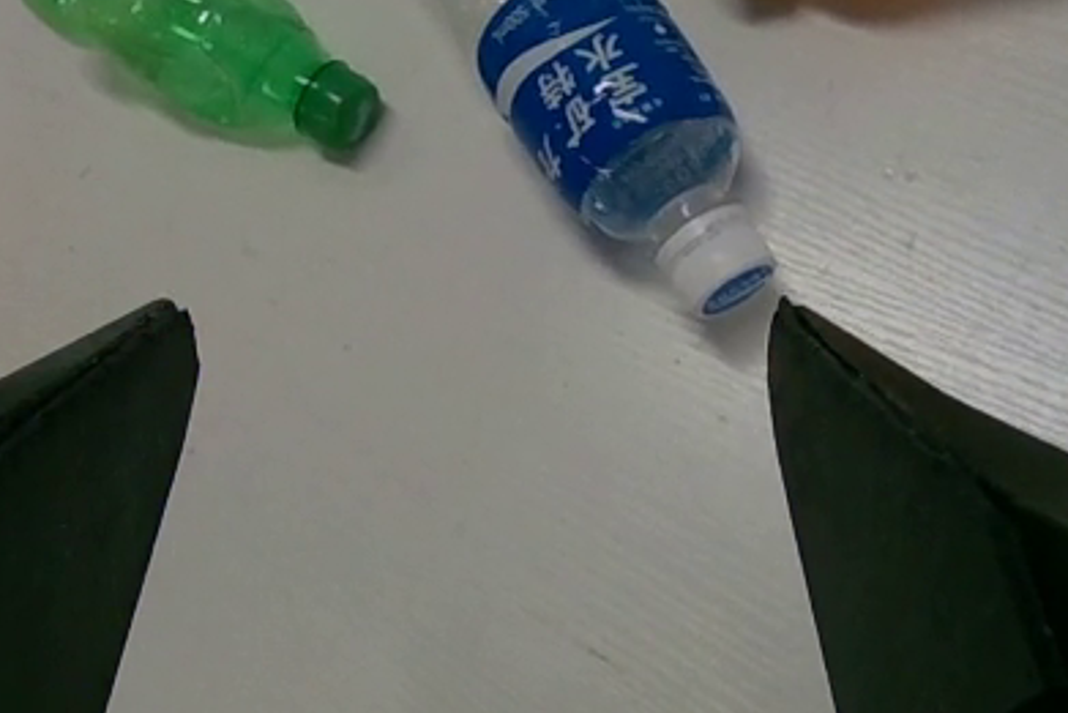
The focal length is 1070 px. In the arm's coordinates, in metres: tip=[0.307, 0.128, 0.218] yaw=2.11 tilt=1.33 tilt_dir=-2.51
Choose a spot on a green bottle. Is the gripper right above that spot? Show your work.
Green bottle: pixel (181, 15)
Where the gripper would land: (735, 522)
Error right in the picture ≈ -0.190 m
Error up in the picture ≈ 0.191 m
Picture right, in the arm's axes = (cos(yaw), sin(yaw)) = (cos(2.11), sin(2.11)) = (-0.513, 0.858)
Picture up, in the arm's axes = (-sin(yaw), cos(yaw)) = (-0.858, -0.513)
Move = error right × picture right + error up × picture up = -0.190 × (-0.513, 0.858) + 0.191 × (-0.858, -0.513) = (-0.066, -0.261) m
Target = tip + move = (0.307, 0.128) + (-0.066, -0.261) = (0.241, -0.133) m
Distance to move = √((-0.066)² + (-0.261)²) = 0.269 m
Lined up (within 0.02 m)? 0.269 ≥ 0.02, so no
